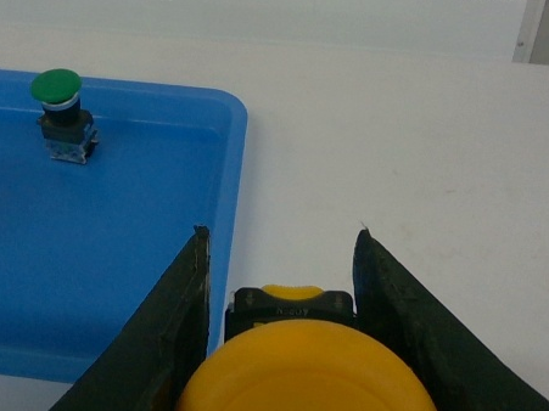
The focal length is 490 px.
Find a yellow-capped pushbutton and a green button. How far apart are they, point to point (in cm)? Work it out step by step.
Yellow-capped pushbutton: at (295, 369), depth ~ 6.5 cm
Green button: at (54, 86), depth ~ 37.5 cm
Difference across the image ~ 16.5 cm
Depth difference = 37.5 - 6.5 = 31.0 cm
Straight-line distance = sqrt(difference across the image**2 + depth difference**2) = sqrt(16.5**2 + 31.0**2) = 35.1 cm
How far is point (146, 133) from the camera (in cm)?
44.9
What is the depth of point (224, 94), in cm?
44.7
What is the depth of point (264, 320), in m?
0.083
